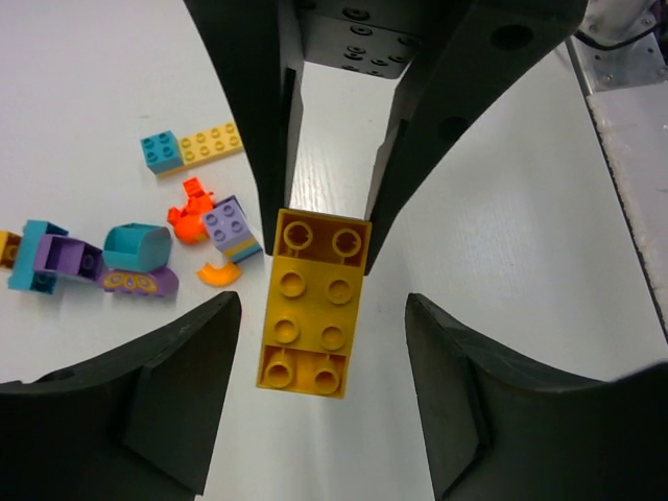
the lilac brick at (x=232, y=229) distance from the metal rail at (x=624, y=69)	46 centimetres
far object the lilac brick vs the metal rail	the metal rail
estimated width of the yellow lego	3 centimetres
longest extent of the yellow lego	6 centimetres
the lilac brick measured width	3 centimetres
